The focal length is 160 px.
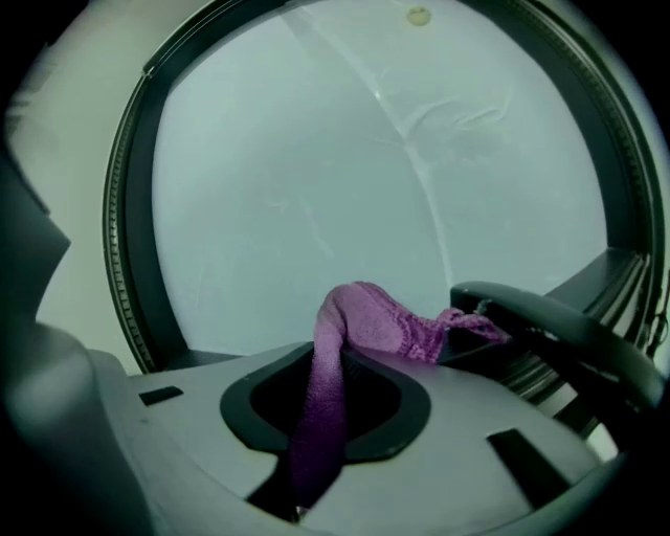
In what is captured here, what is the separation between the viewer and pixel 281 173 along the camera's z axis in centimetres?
12.9

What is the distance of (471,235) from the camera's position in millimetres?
105

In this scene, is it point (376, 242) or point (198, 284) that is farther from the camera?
point (198, 284)

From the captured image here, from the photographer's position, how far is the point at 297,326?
0.488 ft

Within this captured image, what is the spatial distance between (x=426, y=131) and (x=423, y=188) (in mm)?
55

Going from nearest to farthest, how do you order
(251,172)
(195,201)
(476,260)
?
(476,260) → (251,172) → (195,201)

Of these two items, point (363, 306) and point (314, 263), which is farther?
point (314, 263)

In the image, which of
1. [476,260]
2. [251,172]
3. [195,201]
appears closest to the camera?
[476,260]

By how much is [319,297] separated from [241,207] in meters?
0.120

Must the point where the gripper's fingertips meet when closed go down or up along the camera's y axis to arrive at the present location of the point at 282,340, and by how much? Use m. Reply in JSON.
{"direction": "down", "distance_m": 0.027}

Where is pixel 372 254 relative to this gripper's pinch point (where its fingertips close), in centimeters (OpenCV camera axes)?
(3.6, -6.2, 1.8)

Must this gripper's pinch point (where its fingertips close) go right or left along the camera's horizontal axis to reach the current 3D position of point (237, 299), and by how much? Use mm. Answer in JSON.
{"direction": "left", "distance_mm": 105}

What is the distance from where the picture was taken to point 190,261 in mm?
171

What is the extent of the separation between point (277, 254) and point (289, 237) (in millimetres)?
20

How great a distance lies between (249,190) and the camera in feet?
0.451

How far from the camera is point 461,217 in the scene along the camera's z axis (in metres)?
0.105

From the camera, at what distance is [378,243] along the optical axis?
12.2 cm

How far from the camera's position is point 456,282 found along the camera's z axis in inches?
4.43

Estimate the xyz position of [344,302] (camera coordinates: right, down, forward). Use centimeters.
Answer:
(0.7, 2.6, 11.4)

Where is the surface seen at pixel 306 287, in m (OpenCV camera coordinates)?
(-0.026, 0.019, 0.140)

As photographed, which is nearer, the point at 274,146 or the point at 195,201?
the point at 274,146

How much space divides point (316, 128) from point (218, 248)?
16.2 centimetres

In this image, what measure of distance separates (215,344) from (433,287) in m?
0.285

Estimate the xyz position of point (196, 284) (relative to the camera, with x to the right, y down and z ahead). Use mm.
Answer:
(-190, 24, 174)

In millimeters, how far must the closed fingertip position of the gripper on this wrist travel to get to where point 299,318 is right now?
49

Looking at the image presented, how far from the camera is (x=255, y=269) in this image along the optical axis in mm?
149
